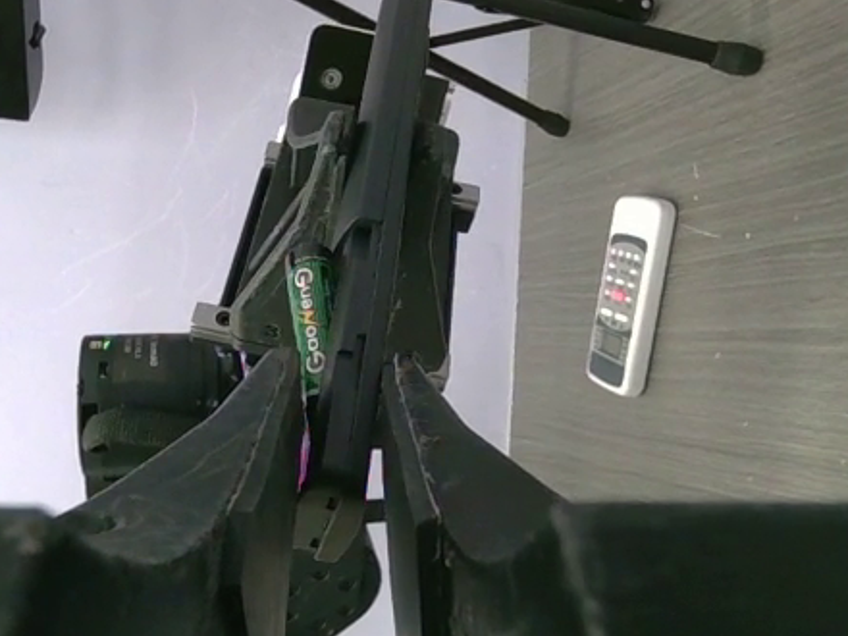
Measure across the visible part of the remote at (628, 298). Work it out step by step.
Physical span ≈ 13.1 cm
Endpoints: (612, 389), (648, 198)
Apparent span = √((648 - 612)² + (389 - 198)²) = 194 px
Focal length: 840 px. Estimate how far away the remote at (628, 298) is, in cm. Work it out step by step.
Distance = focal length · physical span / apparent span = 840 · 13.1 / 194 = 56.7 cm
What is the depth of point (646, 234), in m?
0.549
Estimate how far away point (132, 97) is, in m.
0.751
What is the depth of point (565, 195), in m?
0.685
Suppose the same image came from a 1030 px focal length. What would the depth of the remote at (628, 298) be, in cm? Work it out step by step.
Distance = focal length · physical span / apparent span = 1030 · 13.1 / 194 = 69.6 cm
